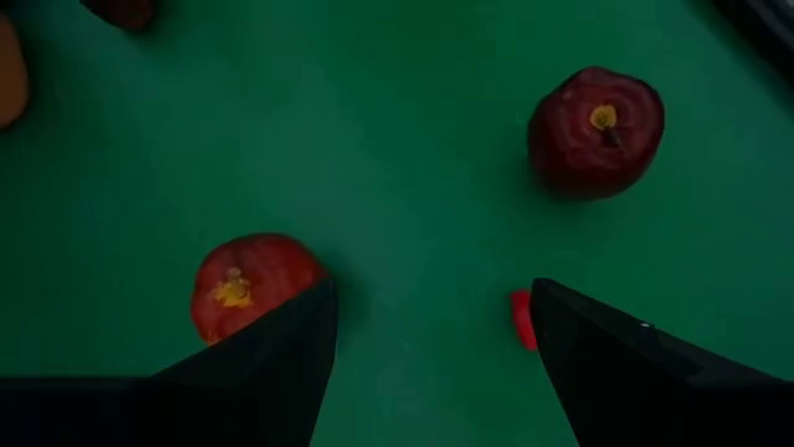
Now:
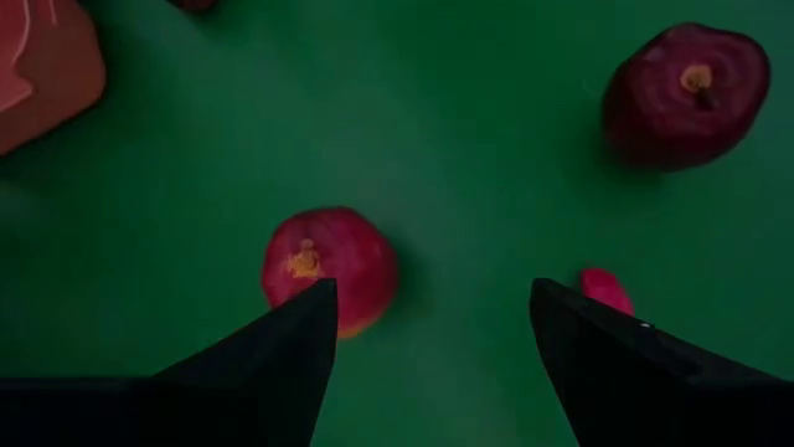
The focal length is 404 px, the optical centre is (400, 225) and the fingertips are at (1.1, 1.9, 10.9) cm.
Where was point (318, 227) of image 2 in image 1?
[249, 255]
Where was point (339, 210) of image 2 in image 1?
[272, 237]
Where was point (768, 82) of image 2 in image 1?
[662, 125]
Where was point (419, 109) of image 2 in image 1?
[358, 132]
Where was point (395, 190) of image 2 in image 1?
[333, 214]
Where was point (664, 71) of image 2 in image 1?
[576, 109]
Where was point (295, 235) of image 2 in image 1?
[225, 263]
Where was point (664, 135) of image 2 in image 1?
[577, 168]
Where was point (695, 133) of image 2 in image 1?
[603, 167]
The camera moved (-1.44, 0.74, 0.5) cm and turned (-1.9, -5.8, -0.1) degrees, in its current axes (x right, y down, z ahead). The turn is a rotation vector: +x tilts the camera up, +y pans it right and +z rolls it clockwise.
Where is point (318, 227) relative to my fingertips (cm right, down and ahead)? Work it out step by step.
Same point in image 1: (249, 255)
Lens distortion: small
Corrected for the turn = (249, 255) rotated by (1.9, 5.8, 0.1) degrees = (294, 241)
Parallax in x = 294 - 318 = -24 px
Pixels from centre = 294 - 400 = -106 px
Depth = (focal length * move right - pixels from centre * move ahead) / parallax = (404 * (-1.44) - (-106) * 0.5) / (-24) = (-581.76 - (-53)) / (-24) = -528.76 / (-24) = 22.0 cm
Right of the camera = (x - centre x) * depth / focal length = (318 - 400) * 22.0 / 404 = -4.5 cm
Down from the camera = (y - centre y) * depth / focal length = (227 - 225) * 22.0 / 404 = 0.1 cm
Offset = (right, down, depth) - fingertips = (-4.5, 0.1, 22.0) - (1.1, 1.9, 10.9) = (-5.6, -1.8, 11.1) cm
Between the fingers? no
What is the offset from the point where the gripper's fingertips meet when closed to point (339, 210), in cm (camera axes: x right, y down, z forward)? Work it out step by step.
Same point in image 1: (272, 237)
Lens distortion: small
Corrected for the turn = (272, 237) rotated by (1.9, 5.8, 0.1) degrees = (316, 223)
Parallax in x = 316 - 339 = -23 px
Pixels from centre = 316 - 400 = -84 px
Depth = (focal length * move right - pixels from centre * move ahead) / parallax = (404 * (-1.44) - (-84) * 0.5) / (-23) = (-581.76 - (-42)) / (-23) = -539.76 / (-23) = 23.5 cm
Right of the camera = (x - centre x) * depth / focal length = (339 - 400) * 23.5 / 404 = -3.5 cm
Down from the camera = (y - centre y) * depth / focal length = (210 - 225) * 23.5 / 404 = -0.9 cm
Offset = (right, down, depth) - fingertips = (-3.5, -0.9, 23.5) - (1.1, 1.9, 10.9) = (-4.6, -2.8, 12.6) cm
Between the fingers? no
